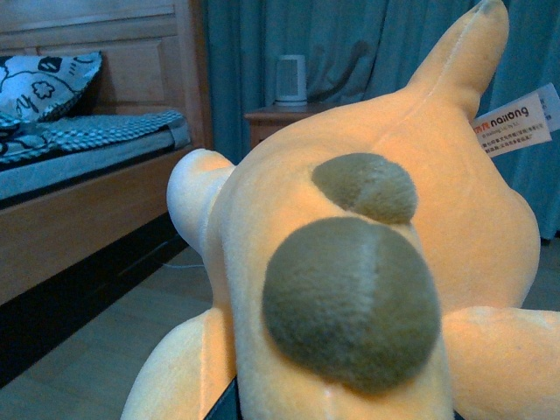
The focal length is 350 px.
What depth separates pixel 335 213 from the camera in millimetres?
66

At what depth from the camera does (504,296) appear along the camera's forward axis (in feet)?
0.383

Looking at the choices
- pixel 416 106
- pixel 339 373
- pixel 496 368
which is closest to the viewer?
pixel 339 373

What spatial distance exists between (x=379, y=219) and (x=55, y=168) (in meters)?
0.867

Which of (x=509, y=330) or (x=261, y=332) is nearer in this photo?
(x=261, y=332)

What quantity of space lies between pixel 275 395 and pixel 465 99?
13.9 cm

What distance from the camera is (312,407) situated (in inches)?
2.23

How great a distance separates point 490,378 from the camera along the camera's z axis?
0.095 metres

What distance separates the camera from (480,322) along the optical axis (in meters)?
0.103

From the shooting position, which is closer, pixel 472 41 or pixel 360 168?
pixel 360 168

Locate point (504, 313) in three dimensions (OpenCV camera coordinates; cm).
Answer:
(6.9, 3.1, 10.6)

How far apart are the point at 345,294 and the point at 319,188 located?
2.5 centimetres

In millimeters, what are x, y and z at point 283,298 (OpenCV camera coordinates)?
(0, 14, 59)

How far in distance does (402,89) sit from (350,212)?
0.104m

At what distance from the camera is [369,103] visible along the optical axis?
135mm

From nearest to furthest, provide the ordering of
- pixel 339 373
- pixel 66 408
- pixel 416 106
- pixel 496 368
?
1. pixel 339 373
2. pixel 496 368
3. pixel 416 106
4. pixel 66 408

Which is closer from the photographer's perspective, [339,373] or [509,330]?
[339,373]

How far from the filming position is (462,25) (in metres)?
0.145

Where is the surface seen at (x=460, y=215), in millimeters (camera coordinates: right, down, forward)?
(58, 1, 111)

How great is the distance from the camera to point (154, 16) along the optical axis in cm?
105.3

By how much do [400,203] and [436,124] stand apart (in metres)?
0.080

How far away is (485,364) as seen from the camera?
0.315 feet
